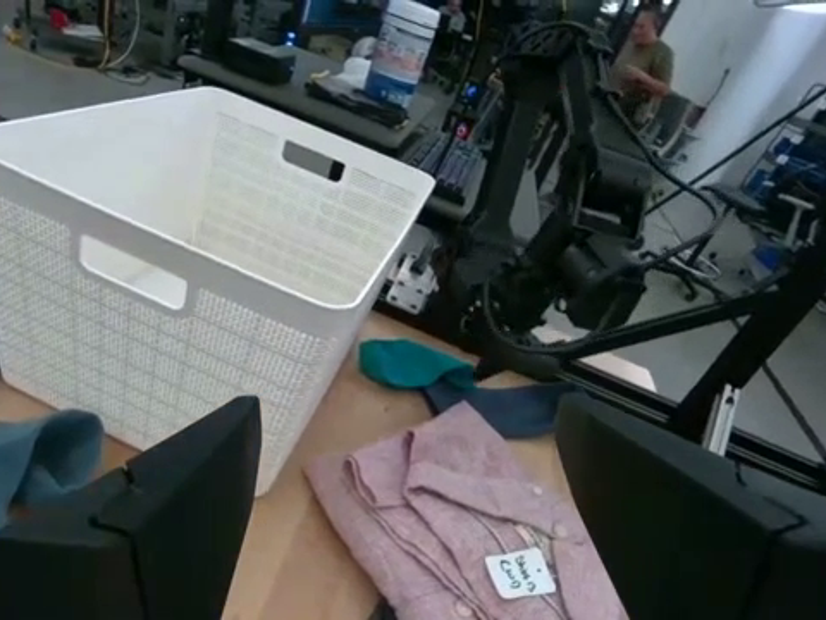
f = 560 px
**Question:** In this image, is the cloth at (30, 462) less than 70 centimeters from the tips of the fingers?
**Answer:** Yes.

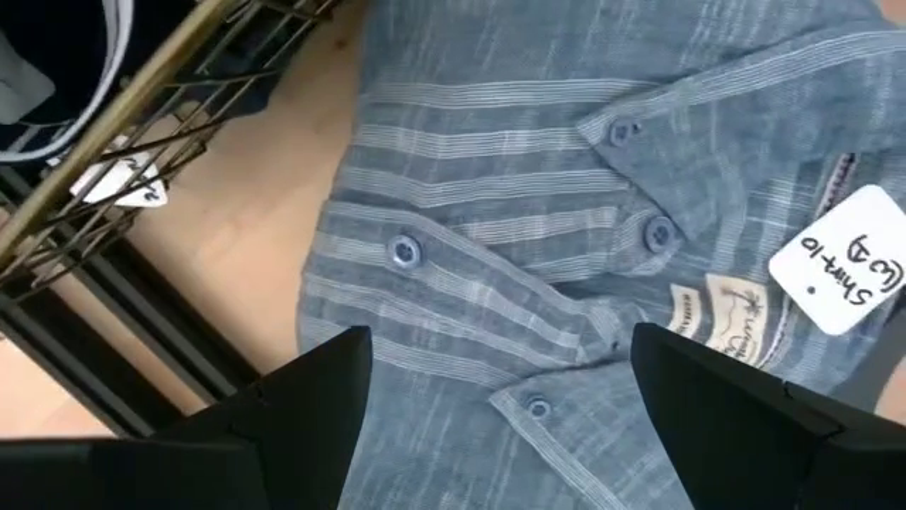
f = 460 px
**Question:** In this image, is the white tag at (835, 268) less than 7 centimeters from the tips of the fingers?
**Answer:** No.

